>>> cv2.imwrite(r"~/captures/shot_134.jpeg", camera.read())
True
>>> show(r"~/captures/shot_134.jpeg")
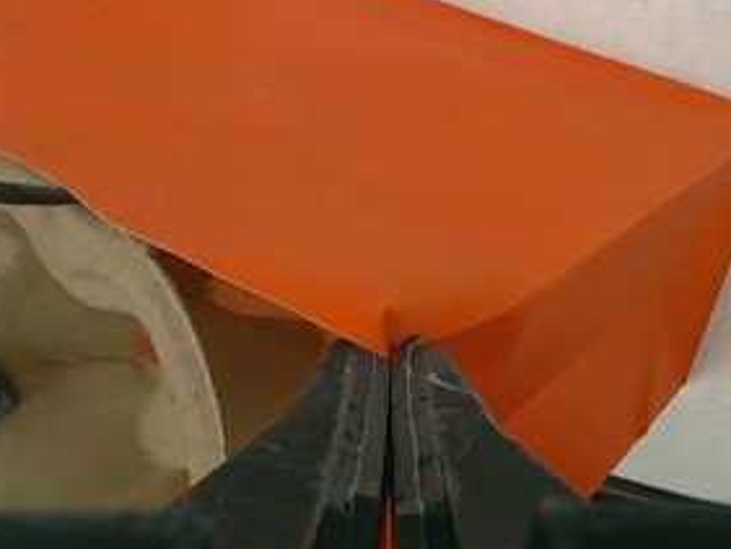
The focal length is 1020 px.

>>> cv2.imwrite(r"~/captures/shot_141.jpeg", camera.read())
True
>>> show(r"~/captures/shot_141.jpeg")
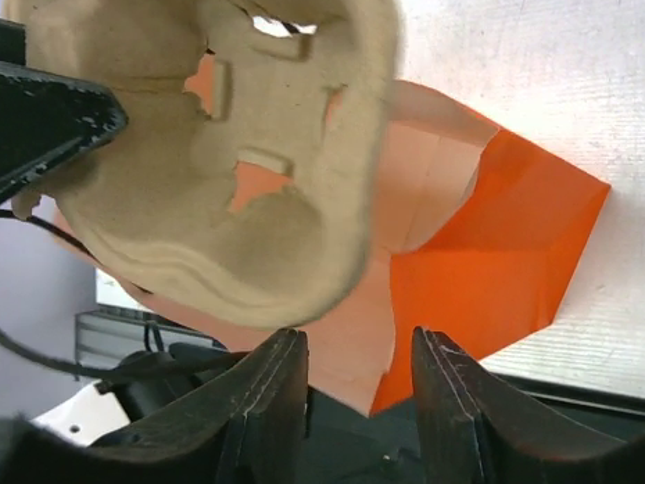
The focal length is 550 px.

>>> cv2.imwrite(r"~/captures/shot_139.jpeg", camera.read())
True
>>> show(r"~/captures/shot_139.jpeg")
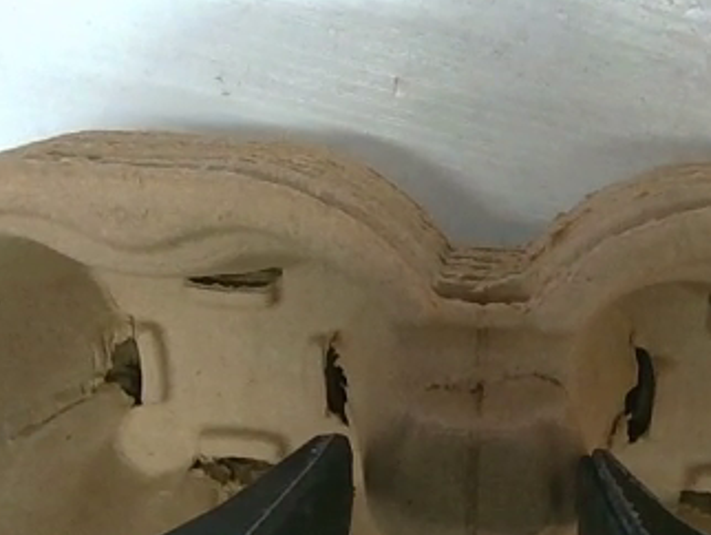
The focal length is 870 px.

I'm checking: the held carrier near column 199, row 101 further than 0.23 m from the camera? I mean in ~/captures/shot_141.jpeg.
no
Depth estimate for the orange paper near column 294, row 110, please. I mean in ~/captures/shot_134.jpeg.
0.234 m
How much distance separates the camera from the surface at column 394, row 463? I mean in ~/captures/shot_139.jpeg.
0.139 m
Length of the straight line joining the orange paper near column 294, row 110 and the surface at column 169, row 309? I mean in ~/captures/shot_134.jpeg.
0.073 m
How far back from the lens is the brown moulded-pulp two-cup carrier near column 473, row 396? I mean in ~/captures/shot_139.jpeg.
0.132 m
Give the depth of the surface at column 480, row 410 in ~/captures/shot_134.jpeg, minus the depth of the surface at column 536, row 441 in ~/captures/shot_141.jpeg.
0.039 m
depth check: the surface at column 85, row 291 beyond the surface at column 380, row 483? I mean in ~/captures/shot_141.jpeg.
yes
